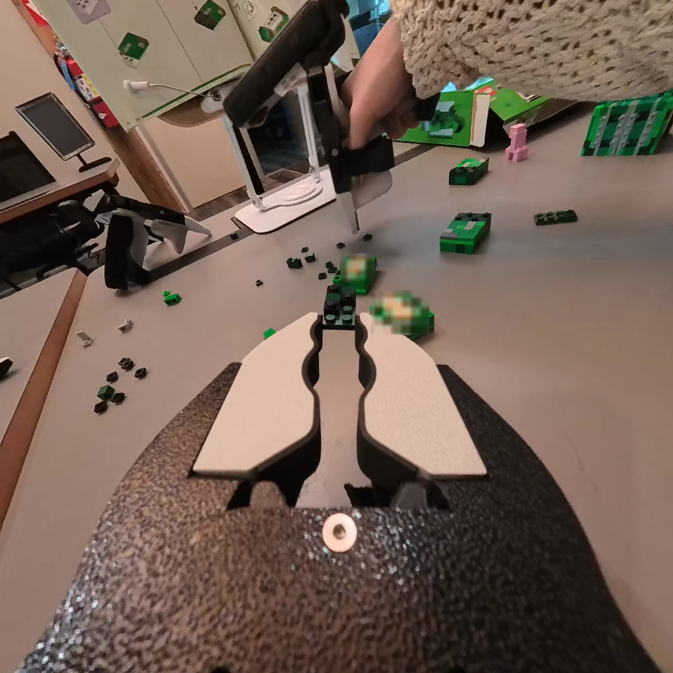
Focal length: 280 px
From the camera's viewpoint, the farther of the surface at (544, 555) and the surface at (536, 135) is the surface at (536, 135).
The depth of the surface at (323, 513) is 52 millimetres.
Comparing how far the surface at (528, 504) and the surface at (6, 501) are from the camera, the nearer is the surface at (528, 504).
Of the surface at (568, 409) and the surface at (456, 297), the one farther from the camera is the surface at (456, 297).
